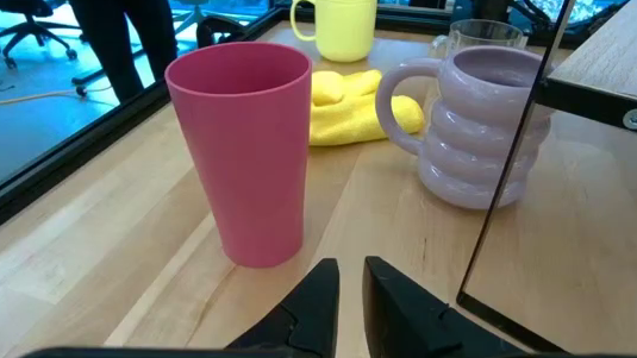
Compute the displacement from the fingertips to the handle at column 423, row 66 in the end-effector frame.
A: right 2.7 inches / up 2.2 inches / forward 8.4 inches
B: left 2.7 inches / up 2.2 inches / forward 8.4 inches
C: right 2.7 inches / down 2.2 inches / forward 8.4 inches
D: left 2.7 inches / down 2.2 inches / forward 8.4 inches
A

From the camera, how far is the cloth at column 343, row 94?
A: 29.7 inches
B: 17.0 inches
B

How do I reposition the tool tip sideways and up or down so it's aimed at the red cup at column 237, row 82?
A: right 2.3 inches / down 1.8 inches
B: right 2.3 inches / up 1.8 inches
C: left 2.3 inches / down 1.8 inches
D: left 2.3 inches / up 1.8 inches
D

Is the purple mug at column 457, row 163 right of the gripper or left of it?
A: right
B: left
A

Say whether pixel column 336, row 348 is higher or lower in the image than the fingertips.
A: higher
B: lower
B

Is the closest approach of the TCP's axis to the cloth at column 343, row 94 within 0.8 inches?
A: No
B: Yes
A

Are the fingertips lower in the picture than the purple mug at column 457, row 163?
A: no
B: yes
B

